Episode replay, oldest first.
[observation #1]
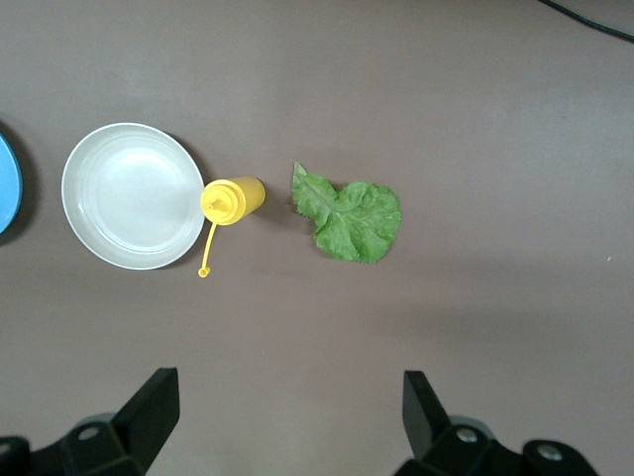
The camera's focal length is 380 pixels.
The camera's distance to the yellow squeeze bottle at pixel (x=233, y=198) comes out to 38.6 cm.
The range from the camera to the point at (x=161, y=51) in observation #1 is 49.9 cm.
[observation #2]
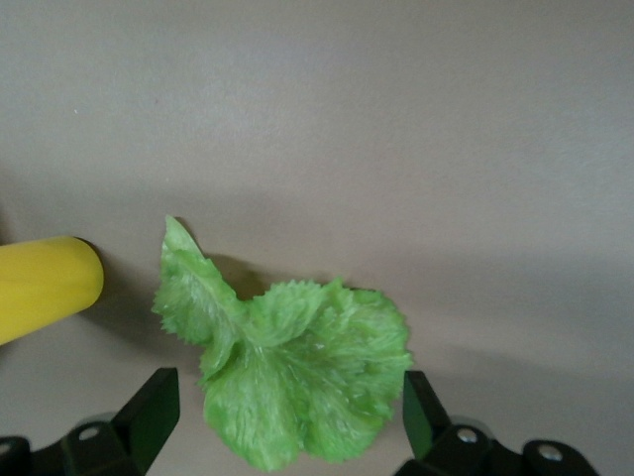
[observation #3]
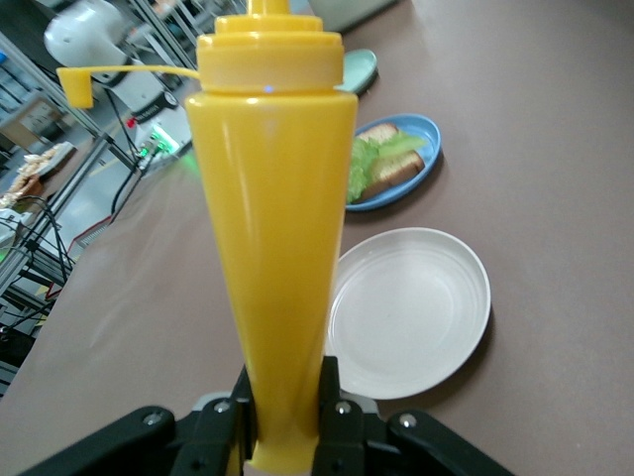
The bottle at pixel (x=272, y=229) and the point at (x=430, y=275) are 35.0 cm apart.
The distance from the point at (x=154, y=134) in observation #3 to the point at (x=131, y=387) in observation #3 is 73.1 cm.
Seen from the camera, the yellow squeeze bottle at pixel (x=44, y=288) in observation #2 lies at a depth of 19.1 cm.
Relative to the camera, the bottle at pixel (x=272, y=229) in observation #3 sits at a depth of 9.3 cm.
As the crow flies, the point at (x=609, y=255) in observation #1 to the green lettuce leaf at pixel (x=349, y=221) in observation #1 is 36.8 cm.
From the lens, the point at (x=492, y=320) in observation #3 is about 35.7 cm away.
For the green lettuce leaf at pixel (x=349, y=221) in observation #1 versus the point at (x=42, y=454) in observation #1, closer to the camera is the point at (x=42, y=454) in observation #1.
